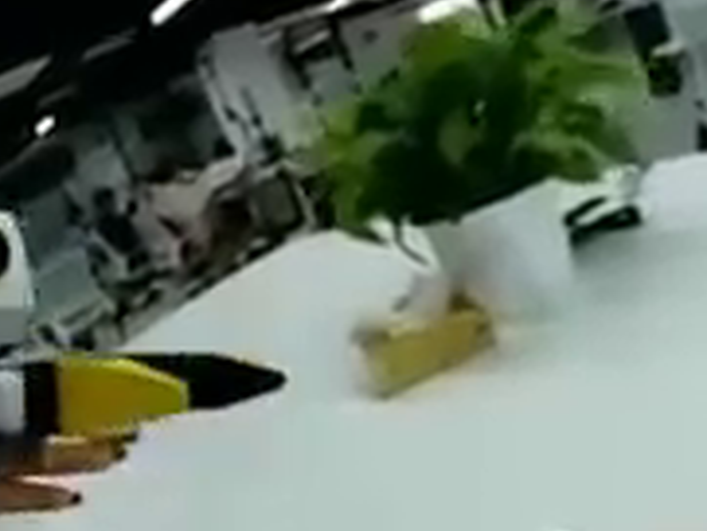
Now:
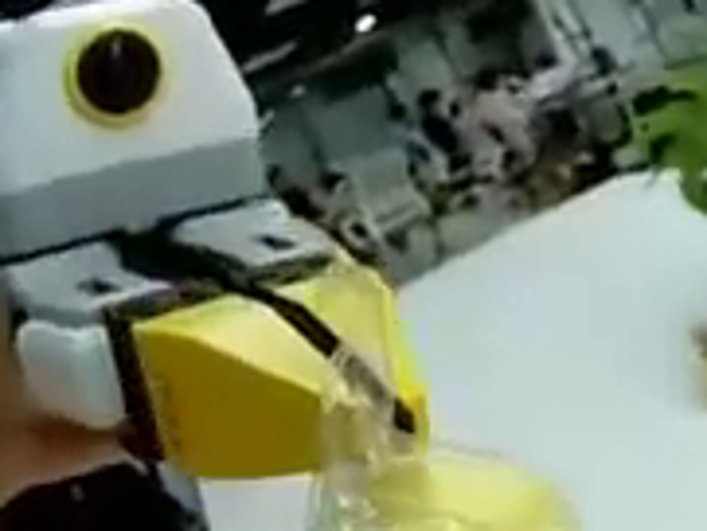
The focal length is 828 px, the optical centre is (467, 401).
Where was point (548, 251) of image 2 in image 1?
[219, 303]
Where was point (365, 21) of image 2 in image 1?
[43, 124]
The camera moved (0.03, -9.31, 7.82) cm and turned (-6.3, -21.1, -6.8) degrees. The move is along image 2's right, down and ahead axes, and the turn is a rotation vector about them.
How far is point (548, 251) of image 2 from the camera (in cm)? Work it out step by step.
Same point in image 1: (219, 303)
Lens distortion: too large to triangulate
Estimated depth: about 153.7 cm
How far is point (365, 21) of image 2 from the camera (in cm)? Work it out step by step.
Same point in image 1: (43, 124)
Lens distortion: too large to triangulate
Estimated depth: about 526.0 cm
